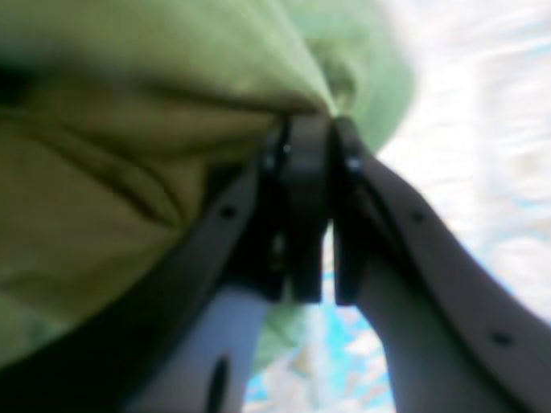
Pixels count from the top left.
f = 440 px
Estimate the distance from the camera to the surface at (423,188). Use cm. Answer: 21.4
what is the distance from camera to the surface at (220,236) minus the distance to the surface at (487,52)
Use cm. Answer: -11.7
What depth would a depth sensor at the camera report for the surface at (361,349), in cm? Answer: 23.4
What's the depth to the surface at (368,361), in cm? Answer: 23.7
